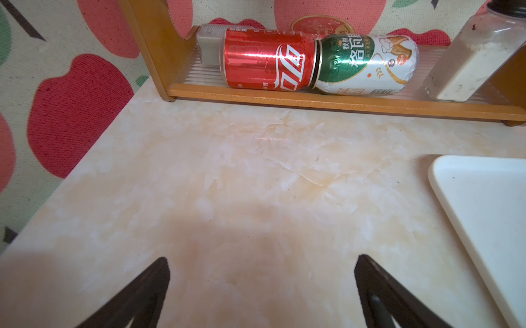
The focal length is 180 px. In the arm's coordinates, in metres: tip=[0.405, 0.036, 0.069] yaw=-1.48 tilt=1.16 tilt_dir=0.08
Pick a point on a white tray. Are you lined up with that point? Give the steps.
White tray: pixel (472, 207)
Spot straight below the gripper: (258, 282)
Error right in the image ≈ 0.206 m
Error up in the image ≈ 0.058 m
Image right, in the arm's axes = (cos(yaw), sin(yaw)) = (cos(-1.48), sin(-1.48)) = (0.091, -0.996)
Image up, in the arm's axes = (-sin(yaw), cos(yaw)) = (0.996, 0.091)
Move = error right * image right + error up * image up = 0.206 * (0.091, -0.996) + 0.058 * (0.996, 0.091) = (0.077, -0.200) m
New position = tip + move = (0.405, 0.036) + (0.077, -0.200) = (0.482, -0.164) m
Distance to move = sqrt(0.077^2 + (-0.200)^2) = 0.214 m
Lined up (within 0.02 m)? 0.214 >= 0.02, so no
